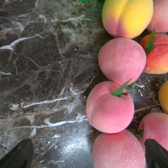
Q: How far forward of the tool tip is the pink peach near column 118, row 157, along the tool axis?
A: 0.038 meters from the fingertips.
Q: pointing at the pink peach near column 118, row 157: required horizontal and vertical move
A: That's 0.043 meters to the right and 0.080 meters down.
